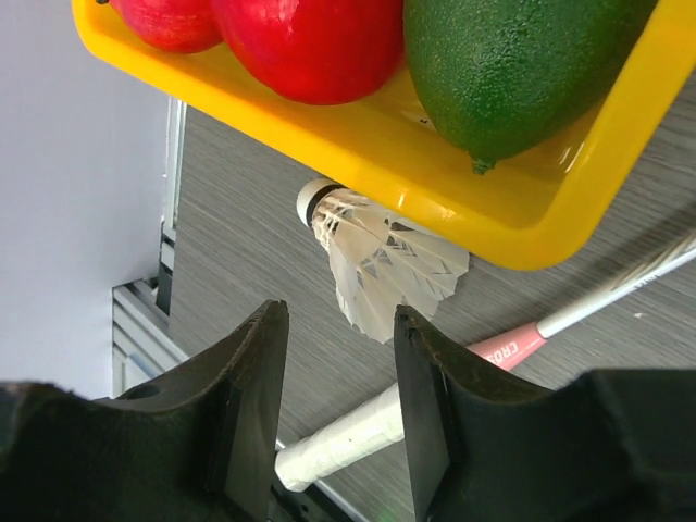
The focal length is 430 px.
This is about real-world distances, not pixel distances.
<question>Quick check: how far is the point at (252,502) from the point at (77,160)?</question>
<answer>12.4in.</answer>
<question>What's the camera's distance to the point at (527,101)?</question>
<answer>4.3in.</answer>
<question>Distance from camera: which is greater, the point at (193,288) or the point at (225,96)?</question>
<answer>The point at (193,288).</answer>
